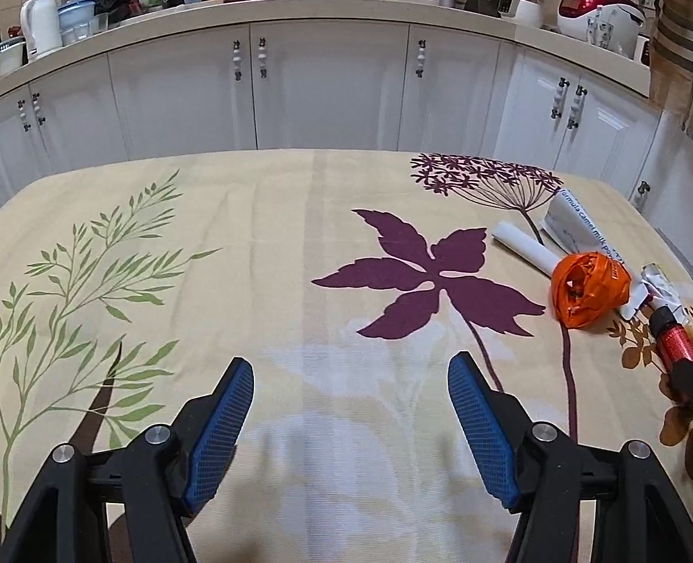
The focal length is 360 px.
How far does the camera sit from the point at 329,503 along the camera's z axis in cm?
11.8

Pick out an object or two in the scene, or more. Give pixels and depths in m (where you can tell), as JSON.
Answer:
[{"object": "red bottle", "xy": [677, 341]}, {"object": "pouch", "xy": [576, 221], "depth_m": 0.211}, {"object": "orange bag", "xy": [587, 290], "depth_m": 0.167}]

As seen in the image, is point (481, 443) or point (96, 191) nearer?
point (481, 443)

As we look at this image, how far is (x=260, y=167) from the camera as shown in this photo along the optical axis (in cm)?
30.7

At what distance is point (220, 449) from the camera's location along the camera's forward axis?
0.08 metres

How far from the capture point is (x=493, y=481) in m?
0.07

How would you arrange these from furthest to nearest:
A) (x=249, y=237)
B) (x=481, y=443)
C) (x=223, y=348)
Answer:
(x=249, y=237), (x=223, y=348), (x=481, y=443)

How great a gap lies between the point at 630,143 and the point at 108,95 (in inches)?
53.79

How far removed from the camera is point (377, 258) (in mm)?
220

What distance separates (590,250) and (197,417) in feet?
0.82

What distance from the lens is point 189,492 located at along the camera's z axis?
2.44 inches

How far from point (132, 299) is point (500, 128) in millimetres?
1182

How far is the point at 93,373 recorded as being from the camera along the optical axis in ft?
0.49

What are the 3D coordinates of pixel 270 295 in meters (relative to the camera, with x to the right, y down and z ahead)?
(-0.043, 0.008, 0.196)

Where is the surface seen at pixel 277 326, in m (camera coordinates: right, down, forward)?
(-0.036, 0.023, 0.180)

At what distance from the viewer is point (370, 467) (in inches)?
5.11

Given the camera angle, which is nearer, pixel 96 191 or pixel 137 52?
pixel 96 191

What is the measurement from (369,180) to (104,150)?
3.454ft
